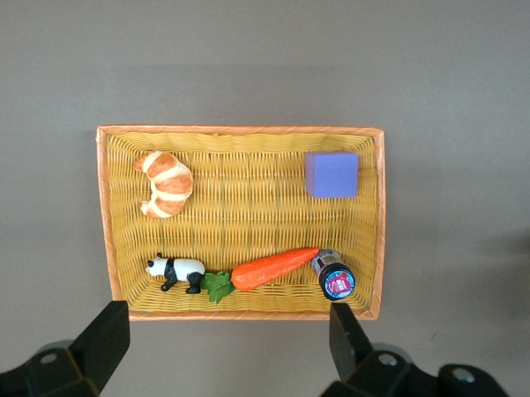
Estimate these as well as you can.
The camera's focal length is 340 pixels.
How far past the fingertips, in the pointing direction, is the basket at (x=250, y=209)? A rough figure will do.
Looks like 38 cm.
In the image from the wrist camera, what shift lines the gripper up on the croissant? A rough figure will do.
Translate 10 cm left and 6 cm up.
Along the gripper's pointing direction, how far is the fingertip plane from the croissant? A rough figure will do.
It's 32 cm.
Lining up with the basket — what's the left/right and up/down move for the gripper? A rough figure will do.
Go 1 cm right and 0 cm up.
